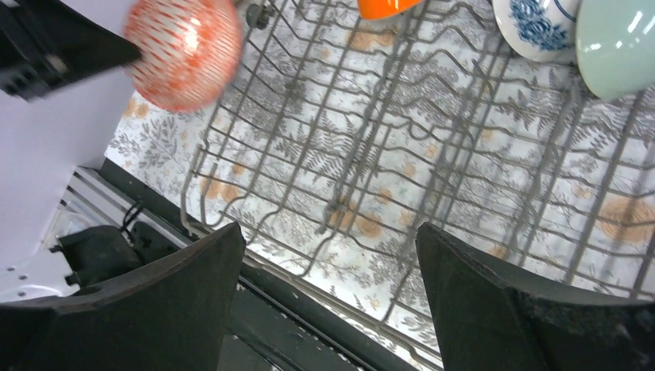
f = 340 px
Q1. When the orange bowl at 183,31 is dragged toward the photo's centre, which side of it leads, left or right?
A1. right

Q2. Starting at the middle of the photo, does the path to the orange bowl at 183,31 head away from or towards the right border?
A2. away from

